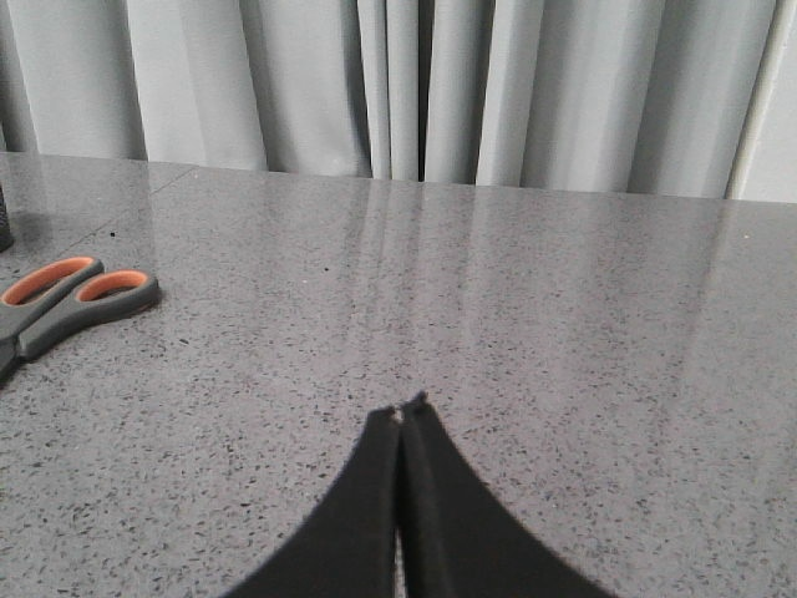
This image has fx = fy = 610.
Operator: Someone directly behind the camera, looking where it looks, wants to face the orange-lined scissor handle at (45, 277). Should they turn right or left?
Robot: left
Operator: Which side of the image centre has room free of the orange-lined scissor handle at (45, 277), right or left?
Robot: right
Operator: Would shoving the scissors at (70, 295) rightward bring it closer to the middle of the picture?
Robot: yes
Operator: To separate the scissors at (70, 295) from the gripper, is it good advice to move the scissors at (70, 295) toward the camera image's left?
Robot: yes
